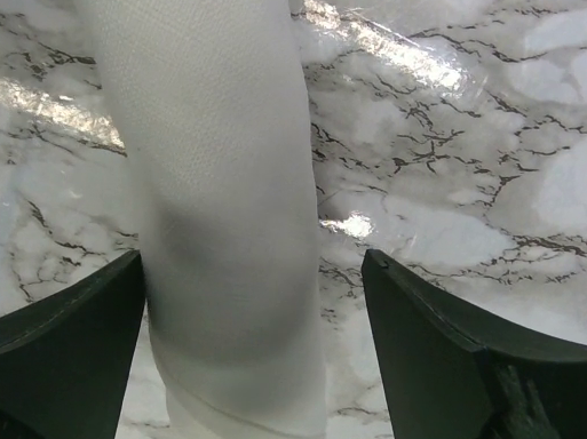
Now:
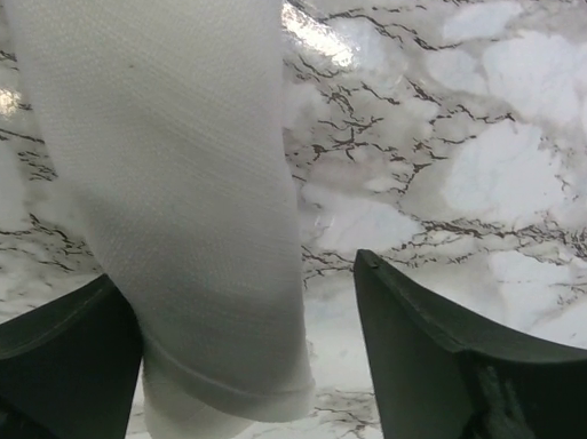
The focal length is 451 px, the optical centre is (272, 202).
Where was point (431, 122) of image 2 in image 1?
[517, 134]
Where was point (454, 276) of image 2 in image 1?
[555, 296]
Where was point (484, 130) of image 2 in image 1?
[579, 141]
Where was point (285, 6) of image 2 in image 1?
[362, 31]
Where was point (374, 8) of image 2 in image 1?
[449, 27]
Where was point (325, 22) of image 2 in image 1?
[400, 43]
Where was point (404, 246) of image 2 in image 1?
[494, 261]
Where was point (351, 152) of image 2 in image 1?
[432, 165]
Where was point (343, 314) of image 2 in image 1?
hidden
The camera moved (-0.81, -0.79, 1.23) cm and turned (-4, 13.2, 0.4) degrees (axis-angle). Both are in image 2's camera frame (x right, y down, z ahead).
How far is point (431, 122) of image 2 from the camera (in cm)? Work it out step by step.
In image 1: (517, 134)
Lens distortion: small
With the camera's turn undone = (517, 134) rotated by (4, -13.2, -0.4) degrees = (397, 108)
Parallax in x = 397 - 431 = -34 px
Pixels from centre = 397 - 272 = 125 px
Depth = (focal length · move right - pixels from centre · move ahead) / parallax = (451 · (-0.81) - 125 · 1.23) / (-34) = (-365.31 - 153.75) / (-34) = -519.06 / (-34) = 15.3 cm
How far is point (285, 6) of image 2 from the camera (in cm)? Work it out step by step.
In image 1: (362, 31)
Lens distortion: small
With the camera's turn undone = (362, 31) rotated by (4, -13.2, -0.4) degrees = (257, -3)
Parallax in x = 257 - 285 = -28 px
Pixels from centre = 257 - 272 = -15 px
Depth = (focal length · move right - pixels from centre · move ahead) / parallax = (451 · (-0.81) - (-15) · 1.23) / (-28) = (-365.31 - (-18.45)) / (-28) = -346.86 / (-28) = 12.4 cm
